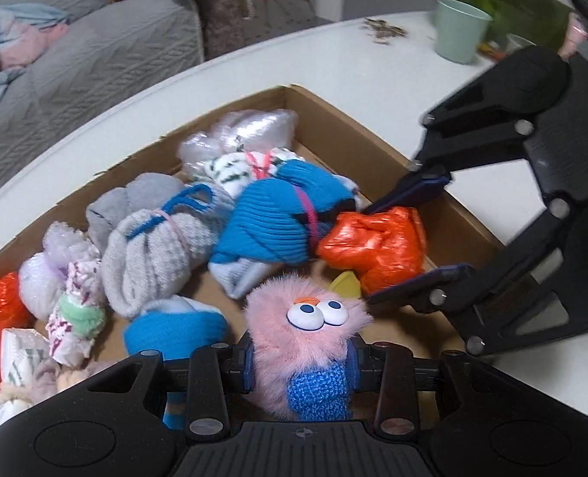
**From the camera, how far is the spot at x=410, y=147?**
25.2 cm

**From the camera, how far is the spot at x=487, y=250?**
14.7 cm

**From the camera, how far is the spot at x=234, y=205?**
16.7 cm

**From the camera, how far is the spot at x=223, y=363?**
9.9 cm

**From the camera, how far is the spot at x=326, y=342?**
11.5 cm

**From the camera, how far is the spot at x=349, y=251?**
14.6 cm

